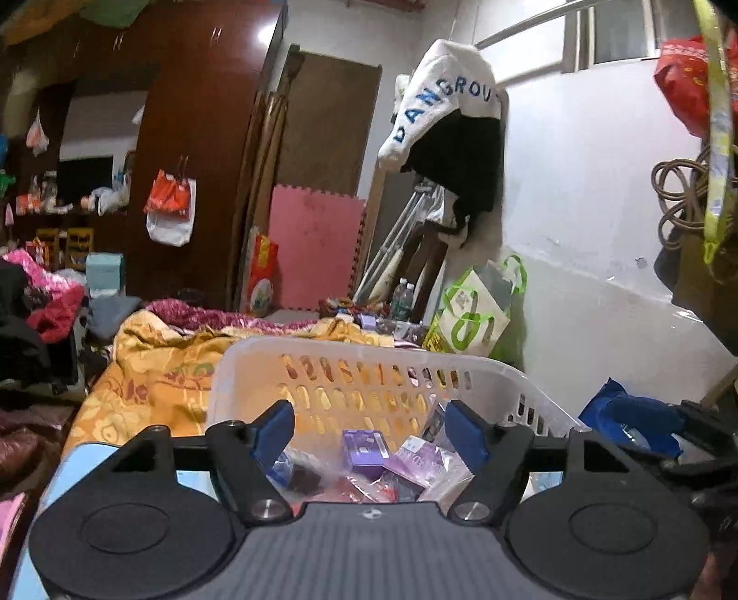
### The point at 406,148 is how far from the camera? Roughly is fine.
1067 mm.

### The point at 398,560 is how far from the camera? Roughly is fine.
43 mm.

### The point at 559,78 is how far from the camera? Roughly is fine.
898 mm.

### The point at 536,294 is how far from the camera? Roughly is fine.
1006 mm.

### The point at 407,208 is how far from the camera? Roughly is fine.
1877 mm.

### The point at 247,211 is how far from the camera? Roughly is fine.
2354 mm.

